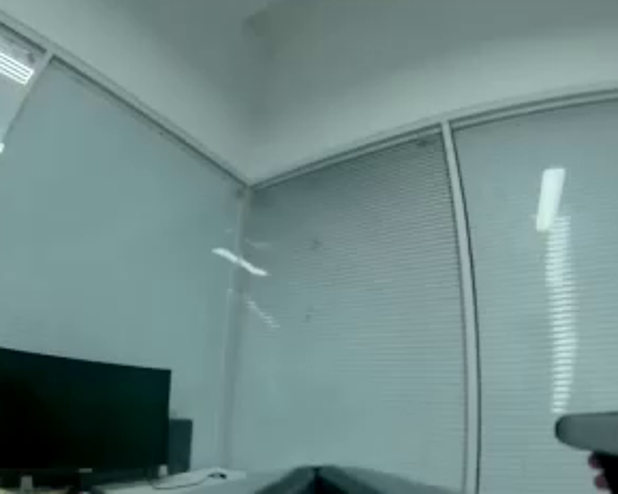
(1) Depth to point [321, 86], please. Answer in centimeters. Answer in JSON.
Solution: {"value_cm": 183.7}
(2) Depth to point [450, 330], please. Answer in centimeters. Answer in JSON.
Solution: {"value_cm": 104.2}
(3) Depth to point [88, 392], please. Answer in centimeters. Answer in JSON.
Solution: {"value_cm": 78.0}
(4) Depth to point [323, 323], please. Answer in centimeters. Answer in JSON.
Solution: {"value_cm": 130.0}
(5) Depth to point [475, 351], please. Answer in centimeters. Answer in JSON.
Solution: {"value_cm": 96.6}
